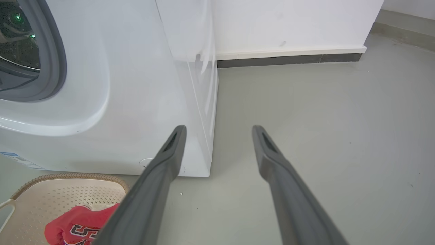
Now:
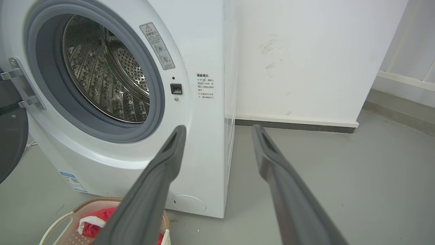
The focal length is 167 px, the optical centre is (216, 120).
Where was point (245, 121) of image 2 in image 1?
[230, 61]
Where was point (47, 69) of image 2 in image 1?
out of view
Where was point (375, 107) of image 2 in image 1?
[383, 29]
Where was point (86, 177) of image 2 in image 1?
[29, 153]
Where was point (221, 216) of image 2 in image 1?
[207, 174]
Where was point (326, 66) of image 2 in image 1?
out of view
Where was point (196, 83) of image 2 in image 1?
out of view
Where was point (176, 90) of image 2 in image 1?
out of view
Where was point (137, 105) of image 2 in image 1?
hidden
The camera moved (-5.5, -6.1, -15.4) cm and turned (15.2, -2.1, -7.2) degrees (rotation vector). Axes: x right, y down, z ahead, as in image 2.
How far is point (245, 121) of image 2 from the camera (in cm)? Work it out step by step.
Match in image 1: (230, 61)
Lens distortion: small
With the camera's turn undone = (230, 61) rotated by (-15.2, 2.1, 7.2) degrees = (240, 110)
Disparity in y = 110 - 121 = -11 px
Pixels from centre = 110 - 120 = -10 px
Depth = (focal length * move down - pixels from centre * move ahead) / disparity = (167 * (-6.1) - (-10) * (-15.4)) / (-11) = (-1018.7 - 154) / (-11) = -1172.7 / (-11) = 106.6 cm
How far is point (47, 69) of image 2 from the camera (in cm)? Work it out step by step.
Match in image 1: out of view, so can't triangulate
Depth ~ 40.2 cm
